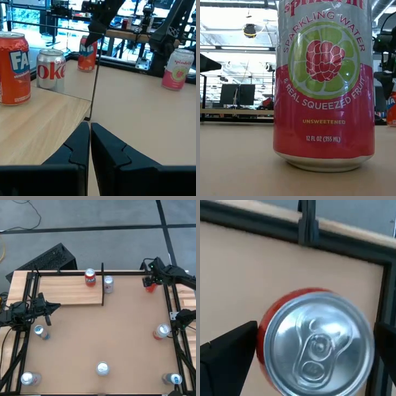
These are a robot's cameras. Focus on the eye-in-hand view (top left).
[request] whats the distance to the orange can @ x=9, y=67 from the gripper fingers
No need to be exact.
[reply] 225 millimetres.
